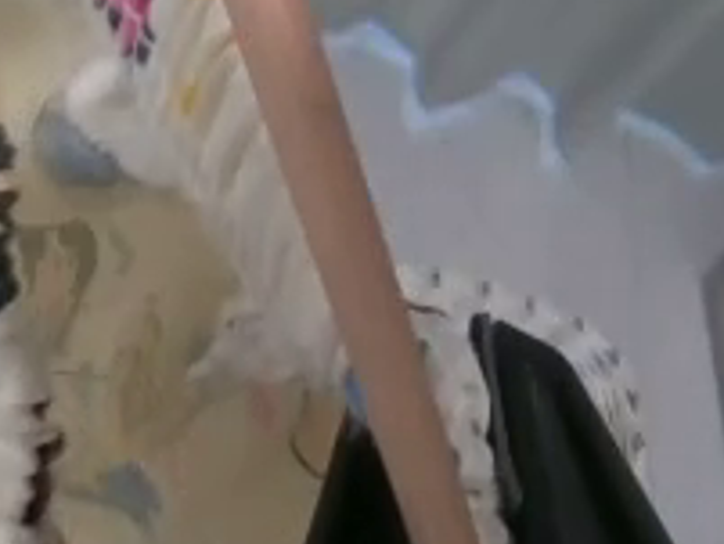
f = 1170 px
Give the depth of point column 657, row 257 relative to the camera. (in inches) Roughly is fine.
approx. 62 inches
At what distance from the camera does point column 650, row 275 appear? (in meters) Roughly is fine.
approx. 1.56 meters
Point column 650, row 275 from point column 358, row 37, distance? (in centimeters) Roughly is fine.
approx. 50 centimeters
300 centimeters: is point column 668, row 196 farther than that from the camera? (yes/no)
no
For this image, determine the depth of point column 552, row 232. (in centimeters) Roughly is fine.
approx. 152 centimeters
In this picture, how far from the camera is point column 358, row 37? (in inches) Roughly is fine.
approx. 59 inches
